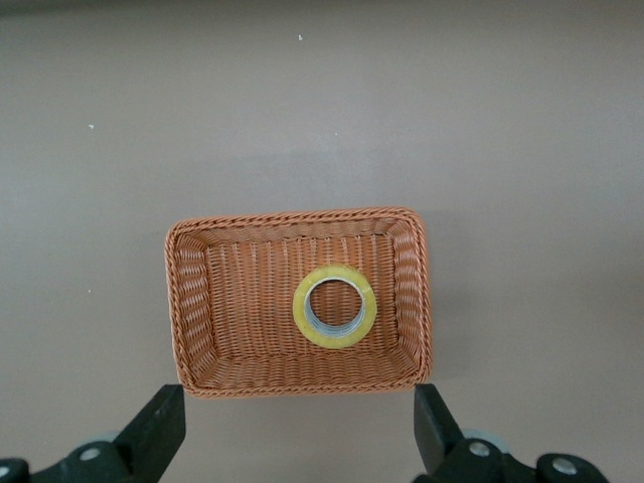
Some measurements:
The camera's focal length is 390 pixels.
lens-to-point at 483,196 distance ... 556 mm
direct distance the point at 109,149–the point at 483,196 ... 547 mm
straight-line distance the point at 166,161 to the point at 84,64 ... 184 mm
